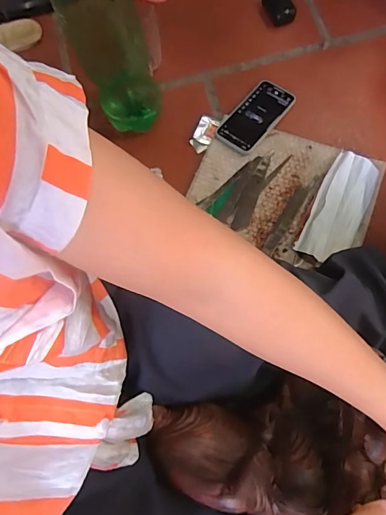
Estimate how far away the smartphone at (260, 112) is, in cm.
76.0
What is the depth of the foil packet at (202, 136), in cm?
75.1
